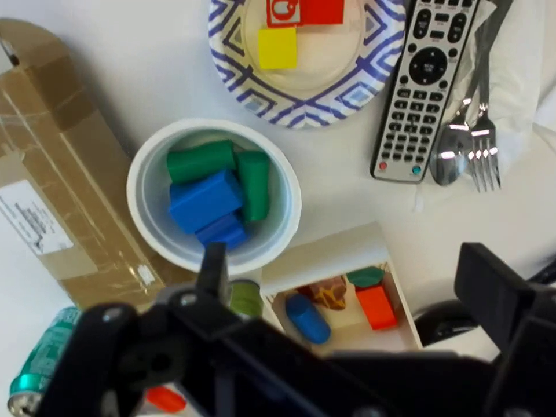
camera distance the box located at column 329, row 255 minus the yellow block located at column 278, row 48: 6.9 centimeters
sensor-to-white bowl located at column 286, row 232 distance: 36.7 centimeters
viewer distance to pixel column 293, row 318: 45.7 centimeters
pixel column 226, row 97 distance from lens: 38.5 centimeters
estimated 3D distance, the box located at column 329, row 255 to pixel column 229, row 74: 19.2 centimeters
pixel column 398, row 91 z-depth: 36.8 centimeters
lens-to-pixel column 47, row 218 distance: 38.4 centimeters
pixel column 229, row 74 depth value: 34.8 centimeters
